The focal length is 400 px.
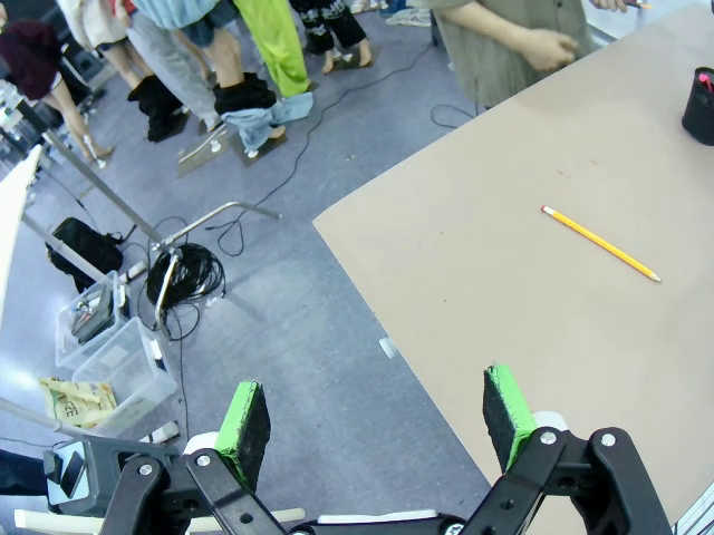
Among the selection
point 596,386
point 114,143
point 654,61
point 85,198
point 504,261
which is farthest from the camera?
point 114,143

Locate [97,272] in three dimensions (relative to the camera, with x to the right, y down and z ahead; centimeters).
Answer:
(-142.1, -0.5, 191.1)

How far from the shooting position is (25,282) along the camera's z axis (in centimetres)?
254.9

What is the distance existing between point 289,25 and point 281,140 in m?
0.67

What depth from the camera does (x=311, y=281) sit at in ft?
5.44

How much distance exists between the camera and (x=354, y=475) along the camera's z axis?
4.002 feet

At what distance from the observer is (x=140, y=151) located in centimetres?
274.5

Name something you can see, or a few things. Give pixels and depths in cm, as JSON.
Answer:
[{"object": "pencil", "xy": [601, 243], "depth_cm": 42.8}, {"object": "table", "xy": [536, 324], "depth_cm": 41.4}]

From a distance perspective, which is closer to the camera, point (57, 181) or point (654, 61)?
point (654, 61)

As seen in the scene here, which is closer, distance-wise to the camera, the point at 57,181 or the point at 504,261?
the point at 504,261

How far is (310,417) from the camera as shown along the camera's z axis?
1.37m

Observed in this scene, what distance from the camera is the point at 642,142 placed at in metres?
0.48

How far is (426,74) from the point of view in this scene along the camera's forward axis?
2132 mm

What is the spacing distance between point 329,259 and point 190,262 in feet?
2.46

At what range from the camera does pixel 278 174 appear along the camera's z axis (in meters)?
2.05

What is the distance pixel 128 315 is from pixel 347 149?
1.43 m

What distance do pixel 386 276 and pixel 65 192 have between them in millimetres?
3719

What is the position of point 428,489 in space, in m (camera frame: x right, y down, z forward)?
(0.227, 0.679, 1.133)
